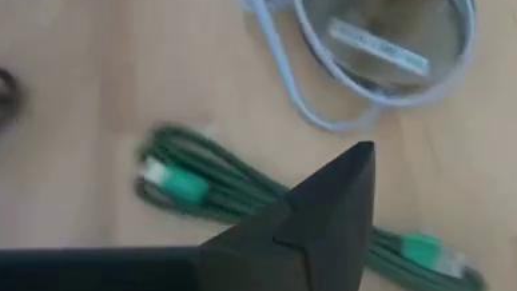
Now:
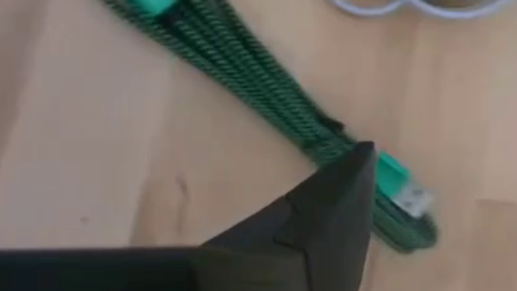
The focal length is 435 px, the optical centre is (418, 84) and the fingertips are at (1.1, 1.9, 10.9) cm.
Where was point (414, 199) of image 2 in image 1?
[452, 262]
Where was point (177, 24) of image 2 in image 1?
[214, 200]
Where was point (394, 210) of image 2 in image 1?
[438, 277]
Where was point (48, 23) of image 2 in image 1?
[120, 236]
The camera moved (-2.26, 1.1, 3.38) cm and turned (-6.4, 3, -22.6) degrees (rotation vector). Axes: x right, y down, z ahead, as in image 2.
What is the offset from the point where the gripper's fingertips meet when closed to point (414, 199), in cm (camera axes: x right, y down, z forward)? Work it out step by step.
In image 1: (452, 262)
Lens distortion: small
Without the rotation = (452, 262) rotated by (6.4, -3, 22.6) degrees = (370, 204)
Disparity in x = 370 - 414 = -44 px
Pixels from centre = 370 - 418 = -48 px
Depth = (focal length * move right - pixels from centre * move ahead) / disparity = (435 * (-2.26) - (-48) * 3.38) / (-44) = (-983.1 - (-162.24)) / (-44) = -820.86 / (-44) = 18.7 cm
Right of the camera = (x - centre x) * depth / focal length = (414 - 418) * 18.7 / 435 = -0.2 cm
Down from the camera = (y - centre y) * depth / focal length = (199 - 84) * 18.7 / 435 = 4.9 cm
Offset = (right, down, depth) - fingertips = (-0.2, 4.9, 18.7) - (1.1, 1.9, 10.9) = (-1.3, 3.0, 7.8) cm
Between the fingers? no
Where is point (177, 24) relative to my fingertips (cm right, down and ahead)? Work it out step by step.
In image 1: (214, 200)
Lens distortion: small
Without the rotation = (214, 200) rotated by (6.4, -3, 22.6) degrees = (169, 61)
Disparity in y = 61 - 24 = 37 px
Pixels from centre = 61 - 84 = -23 px
Depth = (focal length * move down - pixels from centre * move ahead) / disparity = (435 * 1.1 - (-23) * 3.38) / 37 = (478.5 - (-77.74)) / 37 = 556.24 / 37 = 15.0 cm
Right of the camera = (x - centre x) * depth / focal length = (177 - 418) * 15.0 / 435 = -8.3 cm
Down from the camera = (y - centre y) * depth / focal length = (24 - 84) * 15.0 / 435 = -2.1 cm
Offset = (right, down, depth) - fingertips = (-8.3, -2.1, 15.0) - (1.1, 1.9, 10.9) = (-9.4, -4.0, 4.1) cm
Between the fingers? no
